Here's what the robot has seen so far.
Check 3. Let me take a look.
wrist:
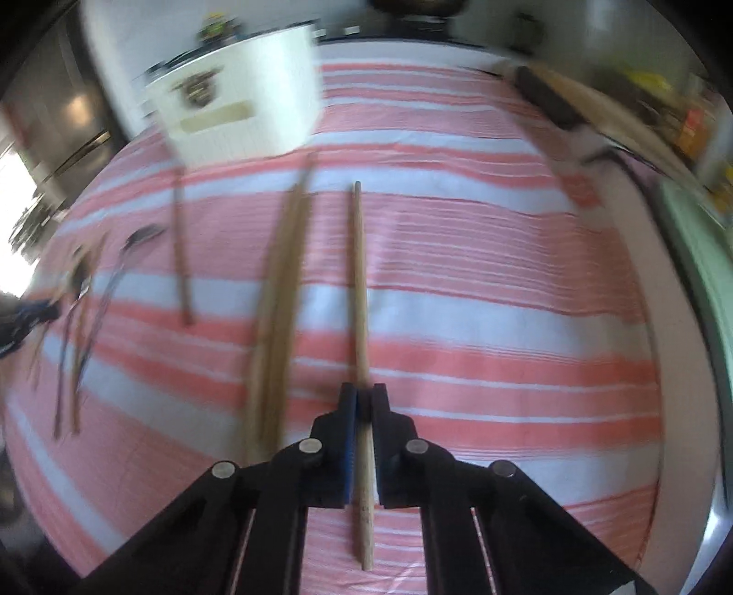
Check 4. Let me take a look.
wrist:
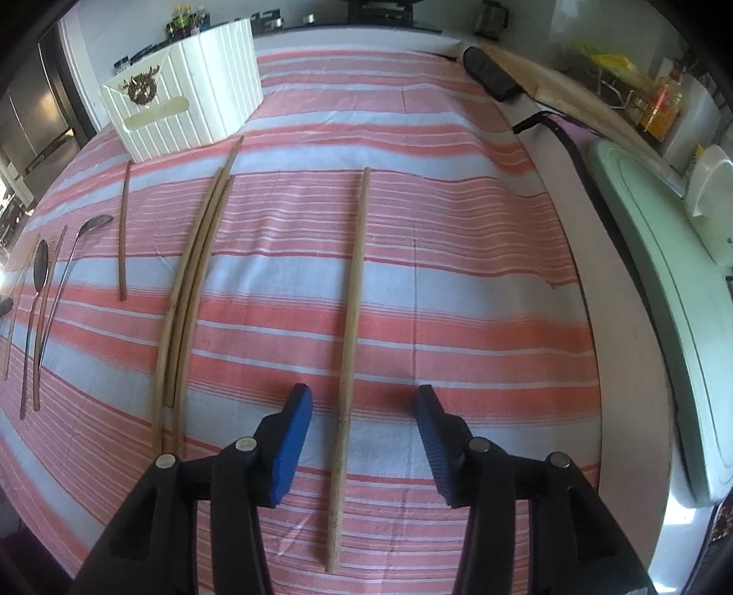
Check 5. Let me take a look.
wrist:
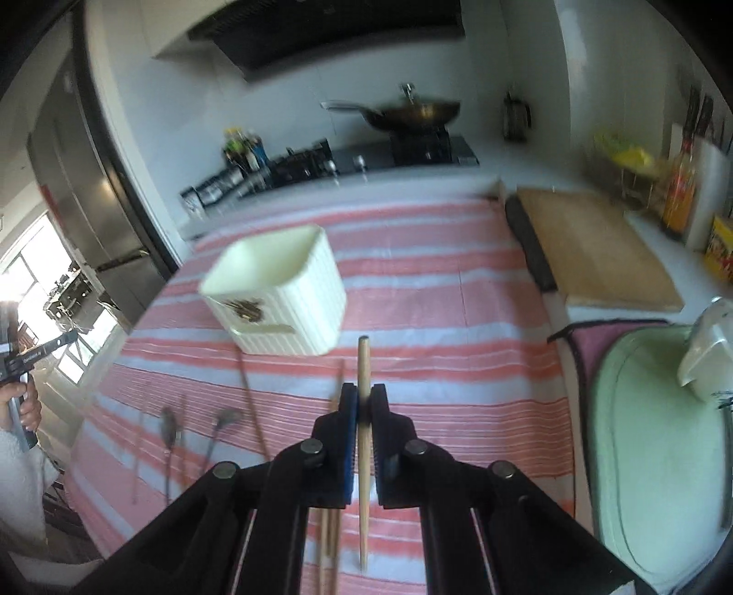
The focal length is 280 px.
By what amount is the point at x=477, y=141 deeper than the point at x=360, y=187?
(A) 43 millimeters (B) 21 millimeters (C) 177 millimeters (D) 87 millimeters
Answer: C
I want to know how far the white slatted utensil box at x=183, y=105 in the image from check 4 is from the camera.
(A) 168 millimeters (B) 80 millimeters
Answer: A
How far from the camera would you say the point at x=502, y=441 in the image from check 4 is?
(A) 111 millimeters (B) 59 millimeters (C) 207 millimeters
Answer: A
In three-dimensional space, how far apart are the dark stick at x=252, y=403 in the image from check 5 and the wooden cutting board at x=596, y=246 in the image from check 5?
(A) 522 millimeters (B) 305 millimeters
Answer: A
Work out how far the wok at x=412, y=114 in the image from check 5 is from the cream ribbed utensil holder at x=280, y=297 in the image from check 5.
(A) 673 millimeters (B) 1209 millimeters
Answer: A
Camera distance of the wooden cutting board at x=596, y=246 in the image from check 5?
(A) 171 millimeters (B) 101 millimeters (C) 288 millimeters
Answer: C
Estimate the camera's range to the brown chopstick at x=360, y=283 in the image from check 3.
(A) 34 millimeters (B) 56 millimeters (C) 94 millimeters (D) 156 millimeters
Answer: D
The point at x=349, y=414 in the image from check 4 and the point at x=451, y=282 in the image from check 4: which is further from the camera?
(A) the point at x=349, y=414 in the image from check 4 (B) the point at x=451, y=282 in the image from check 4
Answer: B
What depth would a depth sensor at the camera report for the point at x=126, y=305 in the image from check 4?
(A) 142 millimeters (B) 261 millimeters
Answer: A
